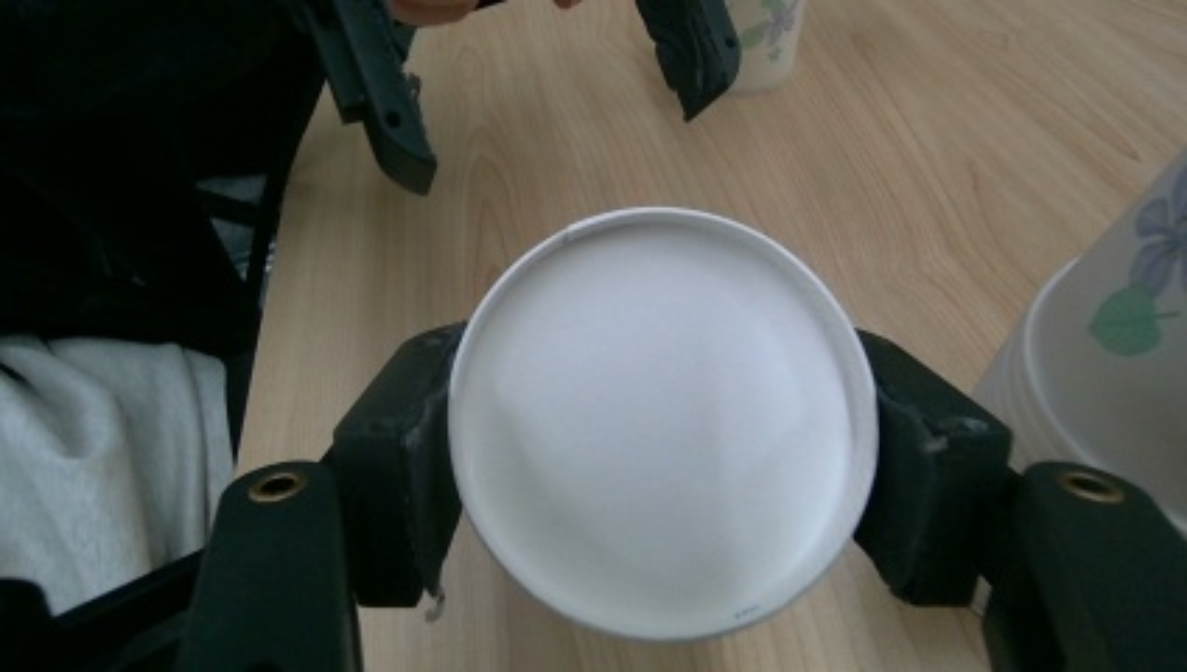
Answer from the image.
Operator: After exchanging the two side halves of this picture, would the left half contain the flowered cup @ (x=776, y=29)?
Robot: yes
Operator: If this image were split down the middle into two tiles, which tile would lack the flowered cup, right or left?
Robot: left
